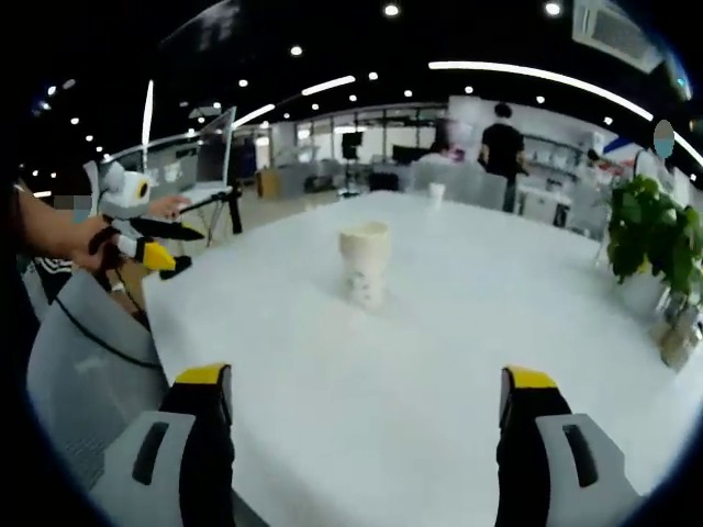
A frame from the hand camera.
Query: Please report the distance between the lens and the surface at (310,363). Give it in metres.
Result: That's 0.24 m.
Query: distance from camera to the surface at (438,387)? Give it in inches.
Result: Its depth is about 8 in.
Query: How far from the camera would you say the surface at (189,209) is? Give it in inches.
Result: Looks like 19 in.
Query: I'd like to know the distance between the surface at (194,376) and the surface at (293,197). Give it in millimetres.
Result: That's roughly 5591 mm.
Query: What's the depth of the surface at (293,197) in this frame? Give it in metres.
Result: 5.17 m, roughly.
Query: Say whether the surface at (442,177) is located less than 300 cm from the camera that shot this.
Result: Yep
